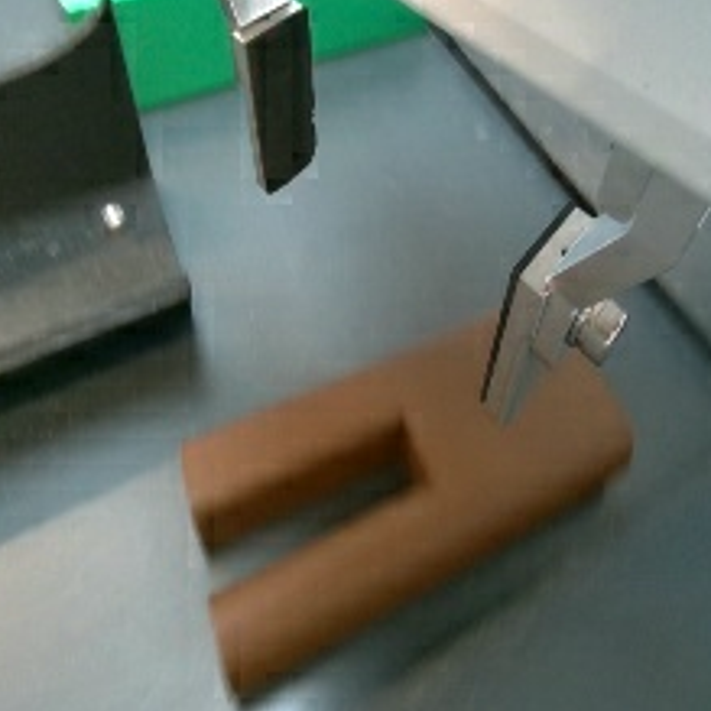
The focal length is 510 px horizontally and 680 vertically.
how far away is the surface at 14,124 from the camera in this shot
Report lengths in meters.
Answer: 0.222
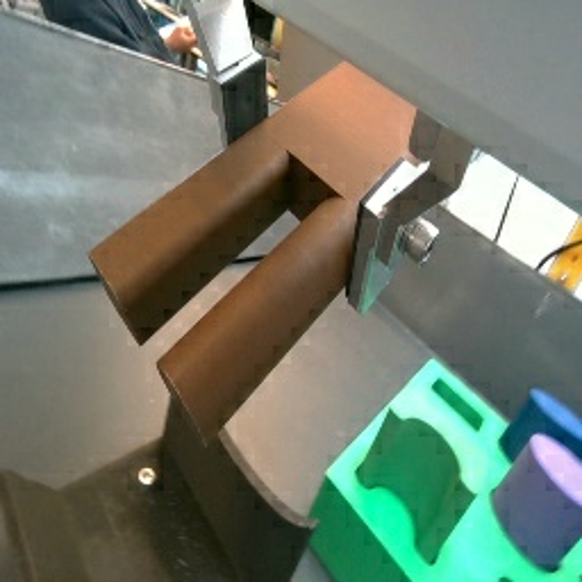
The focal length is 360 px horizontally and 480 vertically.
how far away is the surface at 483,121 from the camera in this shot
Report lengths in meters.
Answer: 0.065
